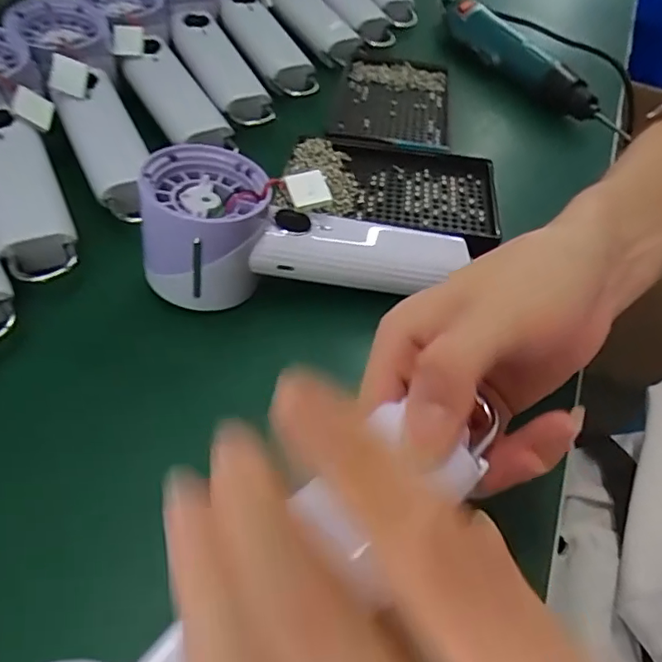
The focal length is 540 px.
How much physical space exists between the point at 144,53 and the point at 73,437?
290 millimetres

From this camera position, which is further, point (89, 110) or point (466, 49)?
point (466, 49)

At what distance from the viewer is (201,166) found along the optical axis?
0.966ft

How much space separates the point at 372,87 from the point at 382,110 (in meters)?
0.04

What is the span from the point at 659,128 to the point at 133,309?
0.32 metres

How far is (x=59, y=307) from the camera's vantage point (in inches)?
11.26

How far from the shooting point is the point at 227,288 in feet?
0.95

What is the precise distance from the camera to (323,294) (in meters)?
0.30

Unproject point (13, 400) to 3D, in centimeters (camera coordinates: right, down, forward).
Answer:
(-15.1, 3.4, 26.1)

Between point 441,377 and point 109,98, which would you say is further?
point 109,98

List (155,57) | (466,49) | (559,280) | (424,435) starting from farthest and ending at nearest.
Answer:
(466,49) → (155,57) → (559,280) → (424,435)

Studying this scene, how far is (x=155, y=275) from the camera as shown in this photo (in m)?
0.29

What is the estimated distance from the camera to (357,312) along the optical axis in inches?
12.11

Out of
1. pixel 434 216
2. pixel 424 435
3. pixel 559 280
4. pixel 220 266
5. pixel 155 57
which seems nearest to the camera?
pixel 424 435

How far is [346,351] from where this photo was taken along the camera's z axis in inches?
12.13

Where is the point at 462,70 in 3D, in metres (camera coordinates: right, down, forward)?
(0.119, -0.233, 0.510)

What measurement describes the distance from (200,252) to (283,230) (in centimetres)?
4.5

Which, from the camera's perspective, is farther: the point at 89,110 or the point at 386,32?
the point at 386,32

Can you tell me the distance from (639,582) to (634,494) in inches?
2.10

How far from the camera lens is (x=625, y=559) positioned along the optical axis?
281 mm

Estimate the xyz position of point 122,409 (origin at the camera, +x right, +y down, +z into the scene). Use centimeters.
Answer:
(-10.7, 4.1, 28.0)

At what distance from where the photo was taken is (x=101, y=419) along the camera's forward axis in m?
0.28

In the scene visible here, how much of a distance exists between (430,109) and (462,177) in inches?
4.05
